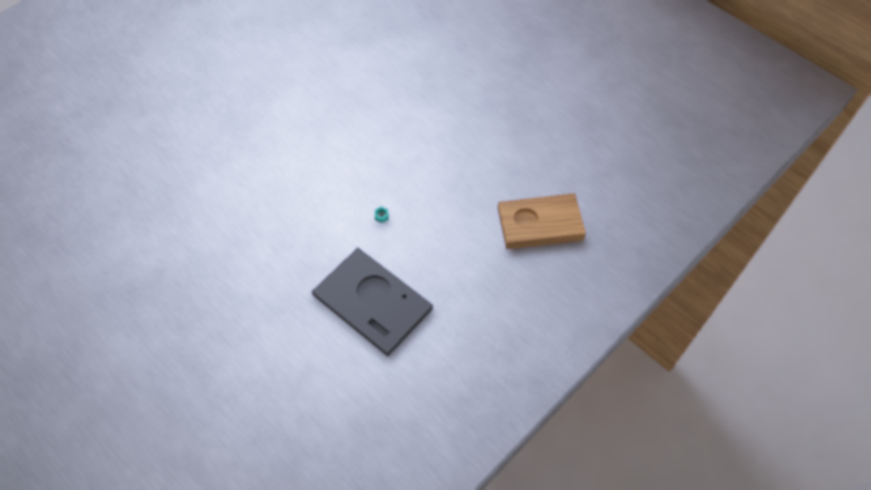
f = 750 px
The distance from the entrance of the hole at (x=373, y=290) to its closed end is 0.5 cm.
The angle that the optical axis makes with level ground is 60 deg.
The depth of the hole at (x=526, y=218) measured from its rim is 0.6 cm.
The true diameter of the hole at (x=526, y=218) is 2.2 cm.
